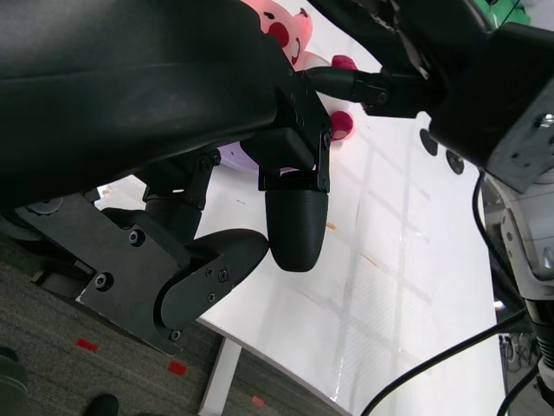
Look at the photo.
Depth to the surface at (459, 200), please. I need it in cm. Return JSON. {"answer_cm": 65.1}
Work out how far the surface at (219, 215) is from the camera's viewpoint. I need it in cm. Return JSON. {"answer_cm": 31.6}
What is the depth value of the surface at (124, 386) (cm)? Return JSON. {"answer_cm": 78.2}
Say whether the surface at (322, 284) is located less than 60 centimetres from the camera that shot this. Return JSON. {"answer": true}
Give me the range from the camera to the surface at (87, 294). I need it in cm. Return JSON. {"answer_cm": 6.8}
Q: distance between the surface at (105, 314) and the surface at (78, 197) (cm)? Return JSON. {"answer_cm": 2.5}
